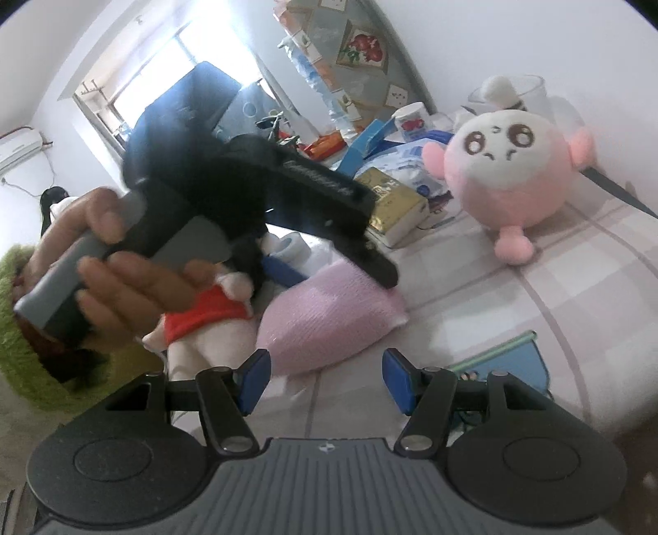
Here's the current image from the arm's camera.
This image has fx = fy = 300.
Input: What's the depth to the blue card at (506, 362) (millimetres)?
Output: 122
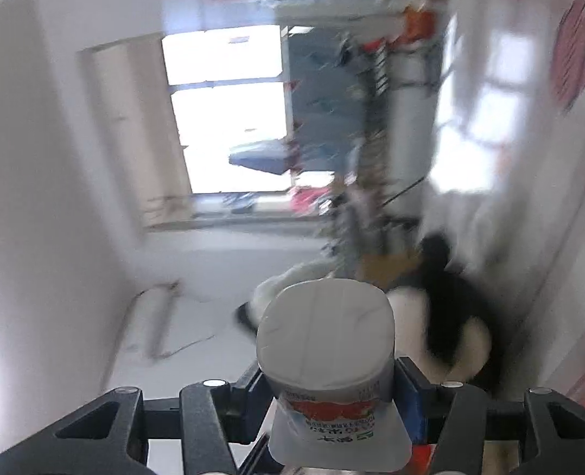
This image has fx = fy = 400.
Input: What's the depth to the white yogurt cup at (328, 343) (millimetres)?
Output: 106
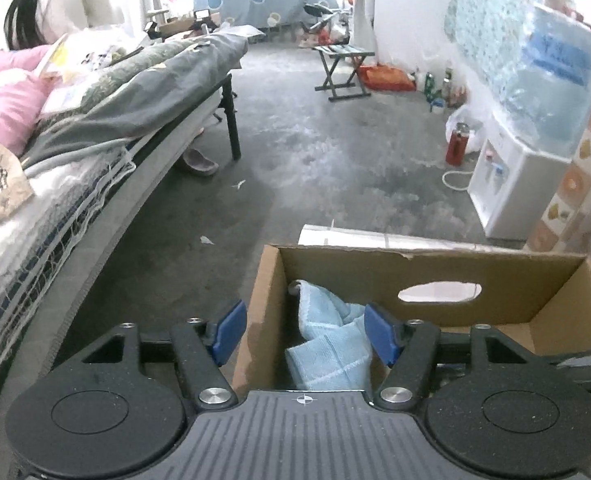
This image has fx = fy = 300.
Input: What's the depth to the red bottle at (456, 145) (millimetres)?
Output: 1091
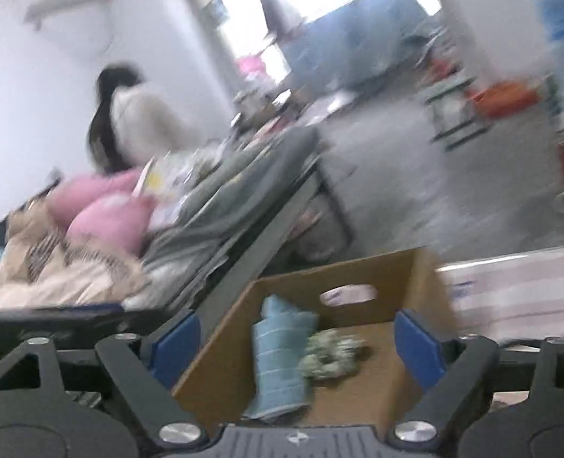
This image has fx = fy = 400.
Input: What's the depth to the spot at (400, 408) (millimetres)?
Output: 304
